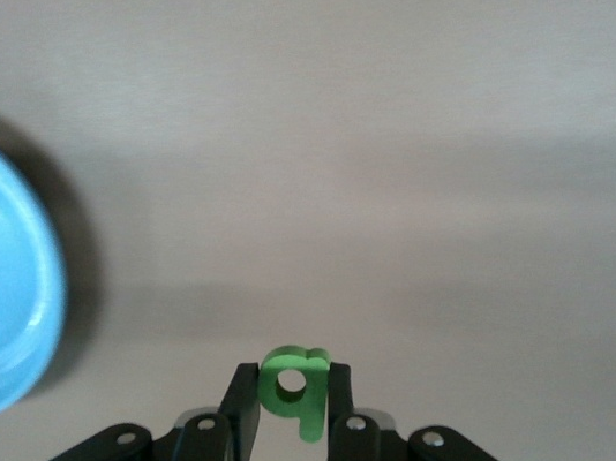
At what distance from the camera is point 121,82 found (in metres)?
0.249

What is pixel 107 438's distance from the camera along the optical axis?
110 mm

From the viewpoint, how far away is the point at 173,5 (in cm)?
23.8

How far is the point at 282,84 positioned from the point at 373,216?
8.8cm

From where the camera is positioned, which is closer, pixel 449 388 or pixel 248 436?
pixel 248 436

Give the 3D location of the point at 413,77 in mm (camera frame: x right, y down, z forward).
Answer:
(56, -81, 236)

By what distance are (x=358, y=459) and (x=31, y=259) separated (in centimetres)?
24.4

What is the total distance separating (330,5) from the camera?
0.232m

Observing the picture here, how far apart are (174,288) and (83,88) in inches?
4.89

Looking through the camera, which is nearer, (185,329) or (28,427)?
(185,329)

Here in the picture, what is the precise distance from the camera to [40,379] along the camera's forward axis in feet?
0.960

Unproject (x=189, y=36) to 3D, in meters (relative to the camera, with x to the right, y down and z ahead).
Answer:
(-0.063, -0.104, 0.241)

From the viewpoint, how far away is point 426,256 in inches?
10.10

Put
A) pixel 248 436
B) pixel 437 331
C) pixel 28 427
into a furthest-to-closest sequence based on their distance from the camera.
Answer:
pixel 28 427
pixel 437 331
pixel 248 436

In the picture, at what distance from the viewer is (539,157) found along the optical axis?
240mm

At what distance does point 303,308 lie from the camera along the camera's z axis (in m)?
0.269

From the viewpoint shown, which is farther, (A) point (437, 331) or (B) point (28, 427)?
(B) point (28, 427)

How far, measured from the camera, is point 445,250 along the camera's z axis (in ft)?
0.836

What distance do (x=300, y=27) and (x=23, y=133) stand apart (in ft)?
0.551

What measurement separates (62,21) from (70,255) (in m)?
0.131

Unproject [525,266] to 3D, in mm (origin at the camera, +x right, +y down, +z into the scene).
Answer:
(126, 21, 254)

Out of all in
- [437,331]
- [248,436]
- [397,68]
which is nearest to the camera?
[248,436]

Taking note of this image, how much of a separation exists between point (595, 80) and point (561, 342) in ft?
0.493
